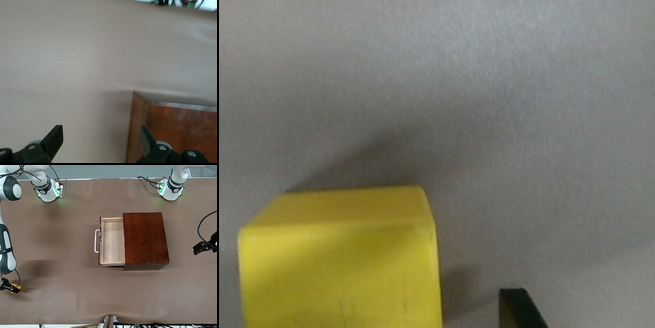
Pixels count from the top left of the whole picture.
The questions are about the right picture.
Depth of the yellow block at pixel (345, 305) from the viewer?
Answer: Looks like 14.3 centimetres.
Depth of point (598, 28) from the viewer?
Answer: Looks like 18.1 centimetres.
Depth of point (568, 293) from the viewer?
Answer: Looks like 19.2 centimetres.
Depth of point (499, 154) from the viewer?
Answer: Looks like 18.4 centimetres.
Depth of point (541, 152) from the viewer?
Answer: Looks like 18.5 centimetres.
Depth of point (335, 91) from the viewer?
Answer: Looks like 17.7 centimetres.
